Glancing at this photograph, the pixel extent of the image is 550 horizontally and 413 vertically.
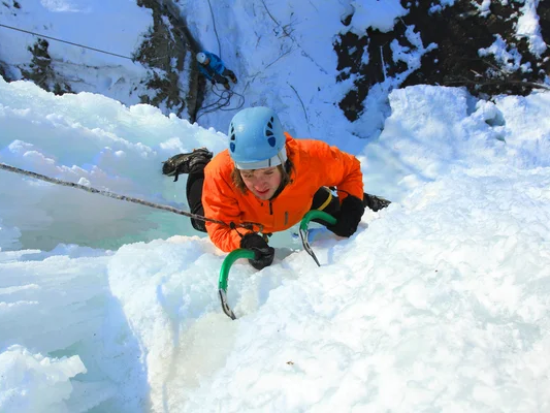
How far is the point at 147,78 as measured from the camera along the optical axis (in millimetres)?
5868

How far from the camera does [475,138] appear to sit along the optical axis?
199 inches

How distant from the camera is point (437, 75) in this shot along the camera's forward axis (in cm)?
558

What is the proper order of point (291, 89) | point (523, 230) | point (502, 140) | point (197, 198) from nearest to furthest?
point (523, 230) → point (197, 198) → point (502, 140) → point (291, 89)

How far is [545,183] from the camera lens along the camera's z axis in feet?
5.73

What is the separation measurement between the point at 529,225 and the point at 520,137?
14.0 ft

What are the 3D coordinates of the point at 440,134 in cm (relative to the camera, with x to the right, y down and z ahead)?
(216, -94, 519)

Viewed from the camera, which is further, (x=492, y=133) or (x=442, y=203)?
(x=492, y=133)

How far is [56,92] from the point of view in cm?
562

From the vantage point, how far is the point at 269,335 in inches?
57.9

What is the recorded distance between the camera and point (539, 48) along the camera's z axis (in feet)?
16.9

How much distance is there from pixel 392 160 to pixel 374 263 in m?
4.02

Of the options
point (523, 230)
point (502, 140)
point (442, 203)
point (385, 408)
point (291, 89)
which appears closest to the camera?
point (385, 408)

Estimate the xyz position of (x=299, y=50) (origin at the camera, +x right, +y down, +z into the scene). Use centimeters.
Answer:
(38, -237, 601)

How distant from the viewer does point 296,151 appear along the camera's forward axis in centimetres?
219

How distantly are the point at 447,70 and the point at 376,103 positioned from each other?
105 centimetres

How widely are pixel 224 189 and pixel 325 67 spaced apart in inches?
172

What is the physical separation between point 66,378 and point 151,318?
0.42m

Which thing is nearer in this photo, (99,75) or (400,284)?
(400,284)

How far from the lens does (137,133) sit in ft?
12.6

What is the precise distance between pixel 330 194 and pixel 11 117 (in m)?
2.35

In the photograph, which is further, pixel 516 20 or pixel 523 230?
pixel 516 20

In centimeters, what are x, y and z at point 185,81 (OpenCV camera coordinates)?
(-139, -194, 613)
